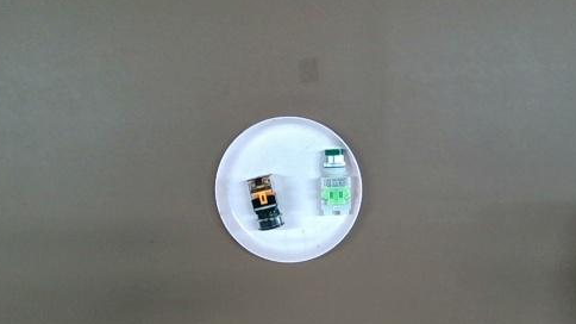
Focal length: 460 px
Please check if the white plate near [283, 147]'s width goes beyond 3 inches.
Yes.
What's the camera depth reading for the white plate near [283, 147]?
23.2 inches.
